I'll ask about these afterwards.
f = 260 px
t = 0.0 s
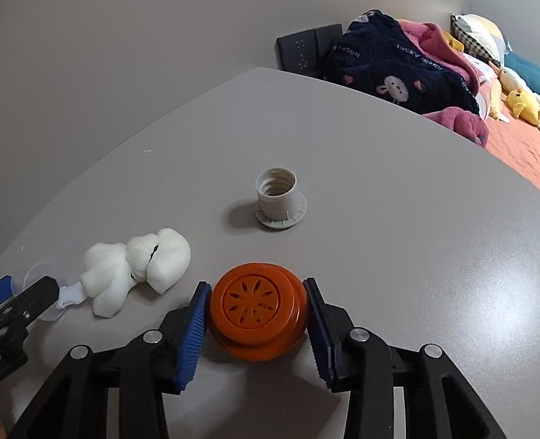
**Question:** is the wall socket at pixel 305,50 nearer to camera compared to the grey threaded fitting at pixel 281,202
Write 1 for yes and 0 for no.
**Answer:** 0

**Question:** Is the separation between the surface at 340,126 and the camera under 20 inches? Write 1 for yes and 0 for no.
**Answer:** 1

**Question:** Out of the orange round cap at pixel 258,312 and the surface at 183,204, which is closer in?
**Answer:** the orange round cap at pixel 258,312

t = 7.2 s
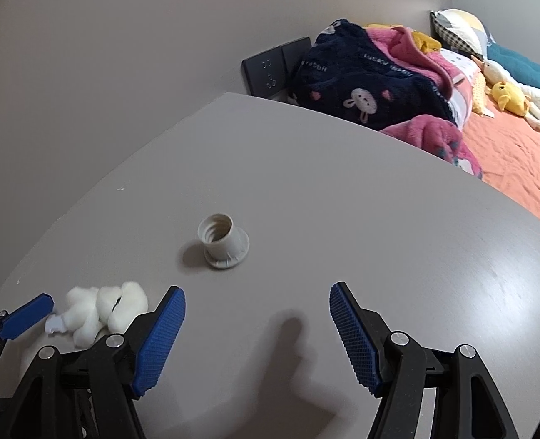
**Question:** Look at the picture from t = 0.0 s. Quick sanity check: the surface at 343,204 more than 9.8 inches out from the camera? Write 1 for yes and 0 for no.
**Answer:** 0

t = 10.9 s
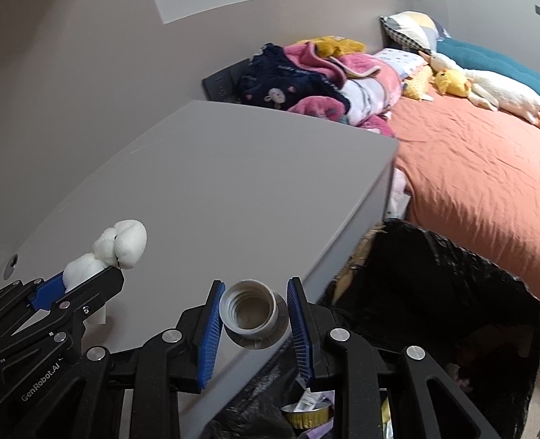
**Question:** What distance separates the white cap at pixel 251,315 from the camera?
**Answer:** about 4.1 inches

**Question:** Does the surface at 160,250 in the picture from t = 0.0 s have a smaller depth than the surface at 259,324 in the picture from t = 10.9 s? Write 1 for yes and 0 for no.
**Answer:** 0

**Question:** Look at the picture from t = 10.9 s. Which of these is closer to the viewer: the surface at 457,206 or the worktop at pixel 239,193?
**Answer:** the worktop at pixel 239,193

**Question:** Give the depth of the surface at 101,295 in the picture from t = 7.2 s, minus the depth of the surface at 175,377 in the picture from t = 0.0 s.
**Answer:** 3.2 inches

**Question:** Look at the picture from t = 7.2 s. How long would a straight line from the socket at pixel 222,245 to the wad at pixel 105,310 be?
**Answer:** about 3.6 inches

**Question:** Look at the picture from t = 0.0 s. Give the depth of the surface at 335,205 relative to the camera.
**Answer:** about 6.4 inches

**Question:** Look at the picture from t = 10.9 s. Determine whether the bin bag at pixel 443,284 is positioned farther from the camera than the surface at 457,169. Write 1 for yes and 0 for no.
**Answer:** 0

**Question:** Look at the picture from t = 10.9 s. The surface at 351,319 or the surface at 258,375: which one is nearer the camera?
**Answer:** the surface at 258,375

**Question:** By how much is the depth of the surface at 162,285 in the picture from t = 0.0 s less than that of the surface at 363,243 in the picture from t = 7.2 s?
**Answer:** 1.4 inches

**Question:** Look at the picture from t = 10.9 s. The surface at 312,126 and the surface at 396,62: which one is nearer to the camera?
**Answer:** the surface at 312,126

